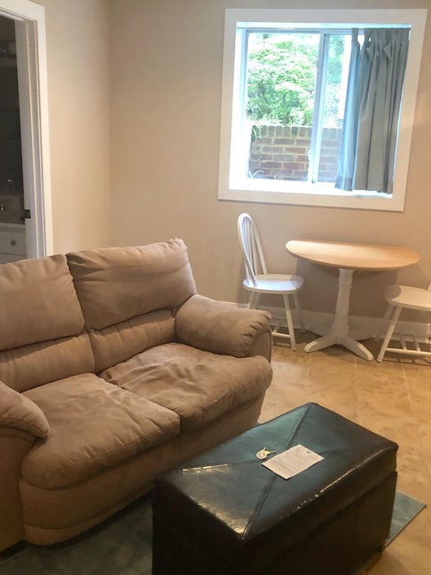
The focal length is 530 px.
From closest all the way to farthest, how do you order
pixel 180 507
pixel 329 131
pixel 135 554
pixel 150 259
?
pixel 180 507, pixel 135 554, pixel 150 259, pixel 329 131

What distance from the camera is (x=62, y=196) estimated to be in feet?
12.3

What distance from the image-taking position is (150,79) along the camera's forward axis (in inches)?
165

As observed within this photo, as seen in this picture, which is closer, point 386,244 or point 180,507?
point 180,507

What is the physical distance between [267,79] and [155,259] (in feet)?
7.08

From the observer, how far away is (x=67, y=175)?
378 cm

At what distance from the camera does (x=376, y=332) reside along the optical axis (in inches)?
166

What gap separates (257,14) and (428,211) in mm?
1963

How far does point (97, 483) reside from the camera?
191 cm

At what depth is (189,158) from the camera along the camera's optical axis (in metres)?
4.27

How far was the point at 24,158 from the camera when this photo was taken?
3473mm

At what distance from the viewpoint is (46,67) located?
3.38 meters

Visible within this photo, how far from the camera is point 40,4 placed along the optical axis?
3243 millimetres

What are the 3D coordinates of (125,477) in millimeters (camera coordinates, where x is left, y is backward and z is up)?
(336, -1998, -711)

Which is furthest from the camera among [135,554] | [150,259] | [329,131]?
[329,131]

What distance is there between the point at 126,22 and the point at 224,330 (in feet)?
9.19

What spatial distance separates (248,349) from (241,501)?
1.11 meters

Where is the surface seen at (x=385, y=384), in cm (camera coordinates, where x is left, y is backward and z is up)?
(-110, -340, -62)

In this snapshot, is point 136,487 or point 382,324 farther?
point 382,324

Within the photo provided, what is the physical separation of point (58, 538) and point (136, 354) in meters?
0.99

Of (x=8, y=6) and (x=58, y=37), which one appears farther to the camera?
(x=58, y=37)

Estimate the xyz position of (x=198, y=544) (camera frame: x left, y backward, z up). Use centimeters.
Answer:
(5, -155, -74)

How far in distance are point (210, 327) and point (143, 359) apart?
0.38 m
